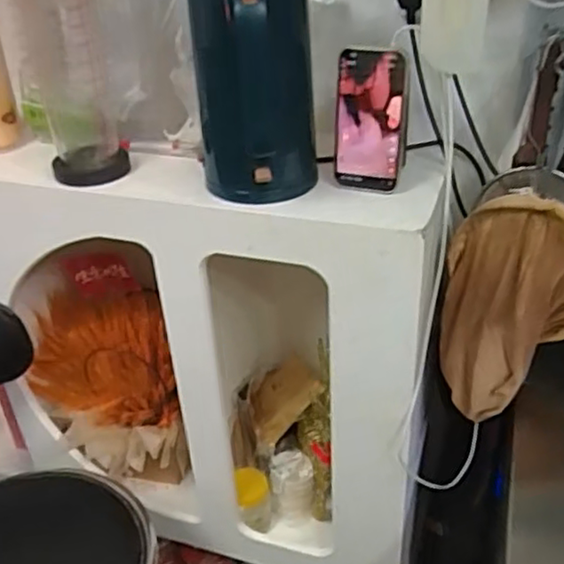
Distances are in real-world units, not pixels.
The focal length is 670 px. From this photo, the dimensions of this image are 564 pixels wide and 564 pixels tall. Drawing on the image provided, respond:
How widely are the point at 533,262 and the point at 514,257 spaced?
0.078 ft

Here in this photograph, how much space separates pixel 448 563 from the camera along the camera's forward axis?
1.288 m

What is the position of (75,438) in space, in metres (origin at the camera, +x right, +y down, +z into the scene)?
(-0.352, 0.266, 1.152)

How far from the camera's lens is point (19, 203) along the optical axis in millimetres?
902

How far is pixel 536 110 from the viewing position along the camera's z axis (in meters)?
0.759

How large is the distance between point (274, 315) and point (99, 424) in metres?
0.355

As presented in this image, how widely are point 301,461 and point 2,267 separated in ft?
1.963

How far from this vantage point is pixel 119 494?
1063 millimetres

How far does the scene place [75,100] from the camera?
2.923 feet

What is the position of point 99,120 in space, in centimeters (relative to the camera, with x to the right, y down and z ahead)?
(-24.2, -21.4, 89.5)

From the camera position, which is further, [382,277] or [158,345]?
[158,345]

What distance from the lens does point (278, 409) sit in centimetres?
114.9

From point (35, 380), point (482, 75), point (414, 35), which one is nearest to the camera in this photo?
point (414, 35)

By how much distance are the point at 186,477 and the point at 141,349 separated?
0.332 m

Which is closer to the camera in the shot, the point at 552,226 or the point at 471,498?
the point at 552,226

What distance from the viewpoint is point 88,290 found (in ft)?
3.955

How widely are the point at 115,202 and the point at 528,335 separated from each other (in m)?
0.535

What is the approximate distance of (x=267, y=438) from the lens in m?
1.160

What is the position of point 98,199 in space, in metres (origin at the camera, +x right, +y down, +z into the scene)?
(-0.233, -0.105, 0.858)

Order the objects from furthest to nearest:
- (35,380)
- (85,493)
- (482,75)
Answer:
1. (35,380)
2. (85,493)
3. (482,75)

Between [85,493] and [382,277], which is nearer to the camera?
[382,277]

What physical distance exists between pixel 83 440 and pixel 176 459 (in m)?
0.210

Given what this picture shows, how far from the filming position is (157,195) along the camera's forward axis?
32.89 inches
